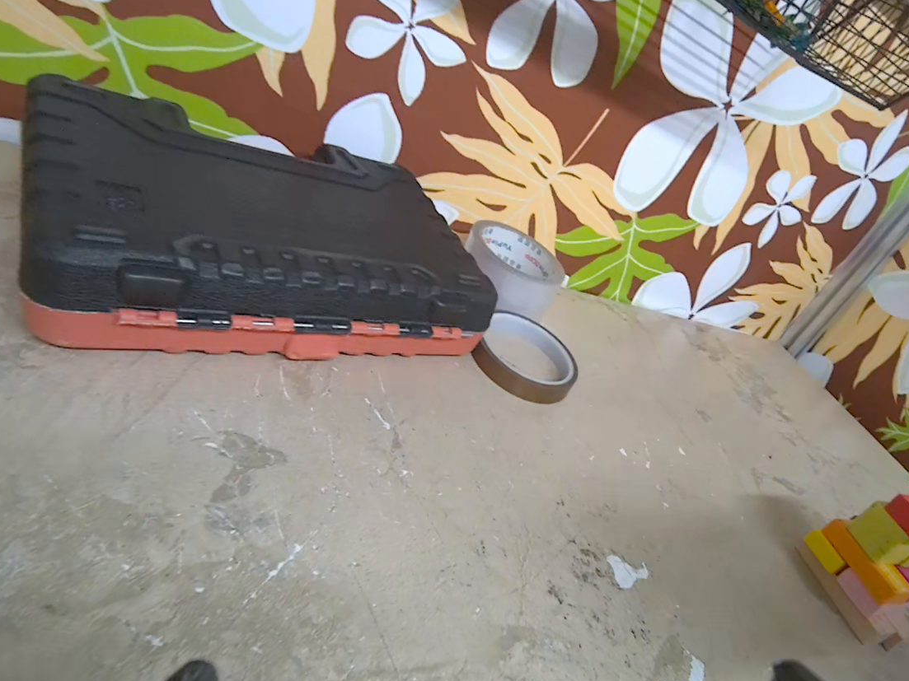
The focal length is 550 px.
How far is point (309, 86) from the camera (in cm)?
44.4
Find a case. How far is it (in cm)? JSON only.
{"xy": [195, 241], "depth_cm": 27.9}
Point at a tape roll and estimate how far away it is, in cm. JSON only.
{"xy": [514, 331], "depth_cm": 47.7}
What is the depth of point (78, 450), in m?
0.24
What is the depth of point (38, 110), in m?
0.30
